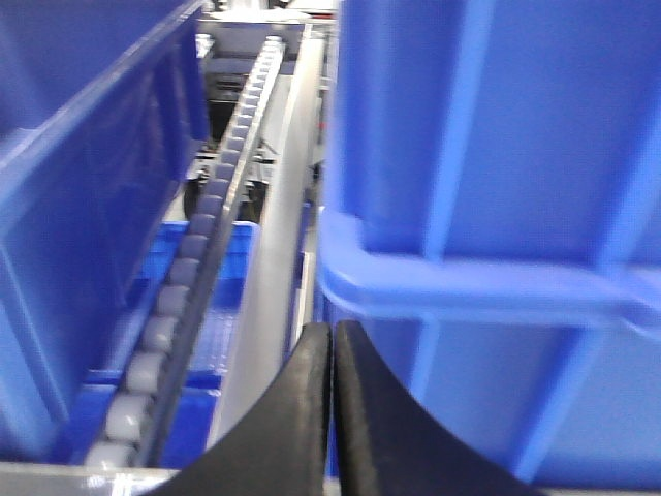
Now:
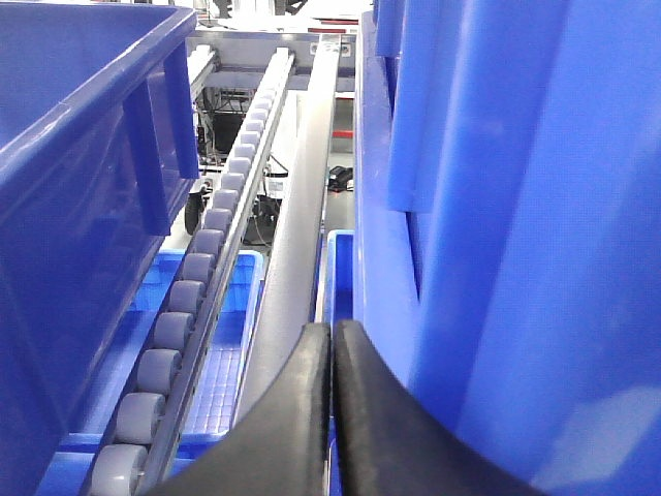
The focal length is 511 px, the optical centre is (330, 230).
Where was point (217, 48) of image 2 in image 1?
[216, 36]
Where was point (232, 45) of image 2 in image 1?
[229, 34]
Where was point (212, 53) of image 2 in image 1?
[211, 41]
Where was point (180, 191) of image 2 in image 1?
[191, 150]
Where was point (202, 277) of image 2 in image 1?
[215, 208]
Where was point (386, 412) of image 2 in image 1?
on the gripper
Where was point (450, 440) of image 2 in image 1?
on the gripper
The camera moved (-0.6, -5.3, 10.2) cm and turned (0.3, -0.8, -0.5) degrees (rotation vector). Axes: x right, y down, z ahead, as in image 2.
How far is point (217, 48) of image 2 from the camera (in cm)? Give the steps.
Same point in image 1: (216, 36)
Lens distortion: small
With the camera's turn undone = (216, 36) rotated by (-0.3, 0.8, 0.5) degrees = (225, 39)
Shift in y = 39 - 48 = -9 px, too small to triangulate
Depth by eye ≈ 95.3 cm
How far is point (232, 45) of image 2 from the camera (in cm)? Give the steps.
Same point in image 1: (229, 34)
Lens distortion: small
With the camera's turn undone = (229, 34) rotated by (-0.3, 0.8, 0.5) degrees = (238, 37)
Shift in y = 37 - 45 = -8 px, too small to triangulate
Depth by eye ≈ 95.2 cm
